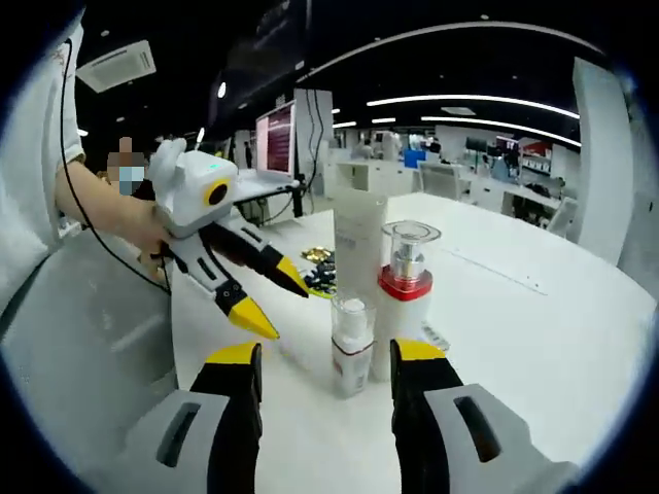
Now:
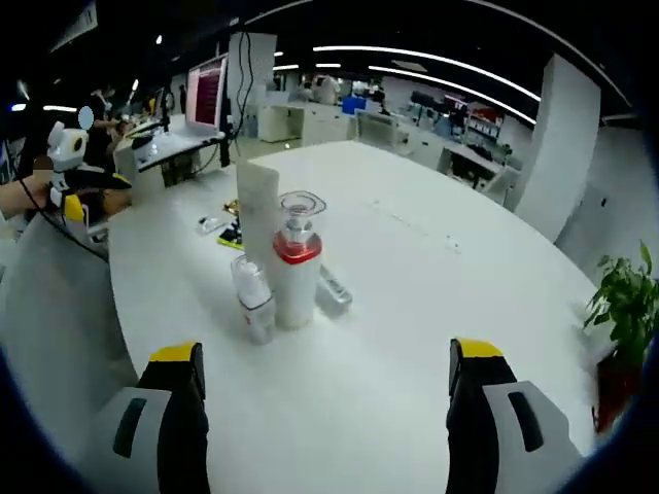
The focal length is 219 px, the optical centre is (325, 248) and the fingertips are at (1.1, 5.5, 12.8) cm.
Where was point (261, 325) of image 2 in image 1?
[354, 375]
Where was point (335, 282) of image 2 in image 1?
[431, 329]
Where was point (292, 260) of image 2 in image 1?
[404, 296]
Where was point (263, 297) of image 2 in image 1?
[364, 341]
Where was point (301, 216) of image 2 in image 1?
[413, 246]
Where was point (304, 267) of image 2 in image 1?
[414, 304]
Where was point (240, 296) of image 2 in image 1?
[336, 340]
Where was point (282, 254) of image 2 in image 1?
[392, 289]
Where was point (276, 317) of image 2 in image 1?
[370, 367]
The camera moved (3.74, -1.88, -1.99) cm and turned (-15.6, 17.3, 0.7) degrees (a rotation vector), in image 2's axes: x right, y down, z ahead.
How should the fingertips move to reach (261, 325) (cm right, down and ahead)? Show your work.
In image 1: (354, 375)
Lens distortion: too large to triangulate
Estimated depth ≈ 20.8 cm
Right of the camera ≈ -6.7 cm
Down from the camera ≈ 8.0 cm
From the fingertips = (right, down, depth) − fingertips = (-6.7, 8.0, 20.8) − (1.1, 5.5, 12.8) = (-7.8, 2.5, 8.0) cm
Between the fingers? no
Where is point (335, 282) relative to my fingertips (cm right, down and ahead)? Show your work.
In image 1: (431, 329)
Lens distortion: too large to triangulate
Estimated depth ≈ 29.6 cm
Right of the camera = (x − centre x) × depth / focal length = (335 − 325) × 29.6 / 219 = 1.4 cm
Down from the camera = (y − centre y) × depth / focal length = (282 − 248) × 29.6 / 219 = 4.6 cm
From the fingertips = (right, down, depth) − fingertips = (1.4, 4.6, 29.6) − (1.1, 5.5, 12.8) = (0.3, -0.9, 16.8) cm
Between the fingers? no
